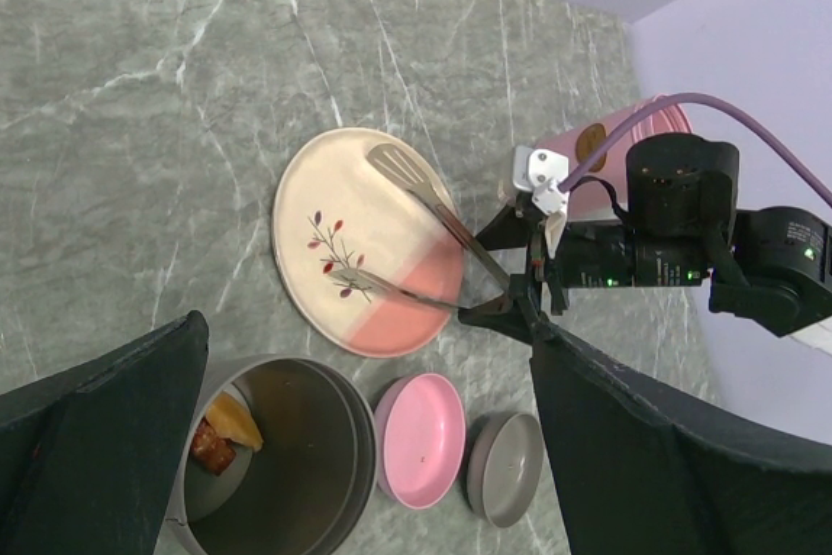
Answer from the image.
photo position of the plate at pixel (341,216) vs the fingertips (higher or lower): higher
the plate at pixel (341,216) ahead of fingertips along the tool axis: 26.7cm
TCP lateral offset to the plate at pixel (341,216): 4.0cm to the left
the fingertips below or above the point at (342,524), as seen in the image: above
